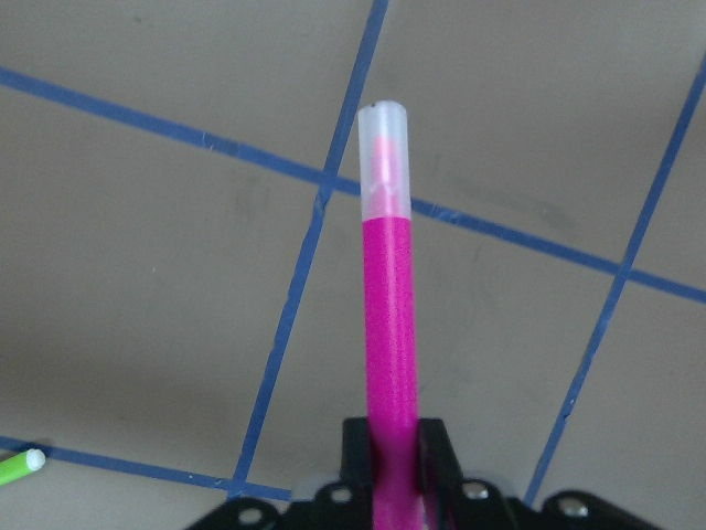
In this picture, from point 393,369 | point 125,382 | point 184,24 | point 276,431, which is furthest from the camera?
point 276,431

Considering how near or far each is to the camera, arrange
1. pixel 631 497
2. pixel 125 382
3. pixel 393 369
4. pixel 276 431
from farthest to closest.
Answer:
1. pixel 631 497
2. pixel 276 431
3. pixel 125 382
4. pixel 393 369

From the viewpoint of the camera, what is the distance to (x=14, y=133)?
1.036ft

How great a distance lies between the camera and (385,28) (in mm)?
332

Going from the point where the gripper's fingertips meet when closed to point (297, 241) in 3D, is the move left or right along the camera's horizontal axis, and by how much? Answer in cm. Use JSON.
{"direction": "left", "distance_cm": 5.2}

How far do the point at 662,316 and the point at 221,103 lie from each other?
0.374 metres

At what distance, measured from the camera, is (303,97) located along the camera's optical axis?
1.100ft

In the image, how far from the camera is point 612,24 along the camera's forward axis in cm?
35.2

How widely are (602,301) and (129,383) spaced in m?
0.361

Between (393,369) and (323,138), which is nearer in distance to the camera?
(393,369)

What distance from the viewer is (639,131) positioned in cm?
37.4

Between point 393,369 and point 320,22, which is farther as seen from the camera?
point 320,22

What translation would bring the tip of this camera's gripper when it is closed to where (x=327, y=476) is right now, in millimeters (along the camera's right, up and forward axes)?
(-34, -109, 245)

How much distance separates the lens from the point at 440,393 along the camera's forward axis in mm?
402

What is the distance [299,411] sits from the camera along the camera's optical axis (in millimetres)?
388

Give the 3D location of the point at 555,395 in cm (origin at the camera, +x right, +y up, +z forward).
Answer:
(16.3, -10.6, 41.7)

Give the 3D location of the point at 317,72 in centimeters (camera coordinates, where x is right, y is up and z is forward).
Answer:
(-2.5, 12.5, 33.3)

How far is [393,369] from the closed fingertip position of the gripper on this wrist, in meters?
0.030

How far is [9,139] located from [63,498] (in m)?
0.258

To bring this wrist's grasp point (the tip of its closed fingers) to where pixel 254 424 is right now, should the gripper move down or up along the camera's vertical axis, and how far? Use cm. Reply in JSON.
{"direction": "down", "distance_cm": 6.2}

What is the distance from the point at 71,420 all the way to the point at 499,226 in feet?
1.107

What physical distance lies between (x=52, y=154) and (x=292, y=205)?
15.3 cm

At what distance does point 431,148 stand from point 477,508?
0.283m

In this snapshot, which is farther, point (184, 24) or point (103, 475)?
point (103, 475)

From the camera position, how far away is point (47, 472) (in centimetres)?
37.1

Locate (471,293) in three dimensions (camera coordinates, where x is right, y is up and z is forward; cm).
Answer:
(8.7, -2.1, 38.5)

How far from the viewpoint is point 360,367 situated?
0.387 metres
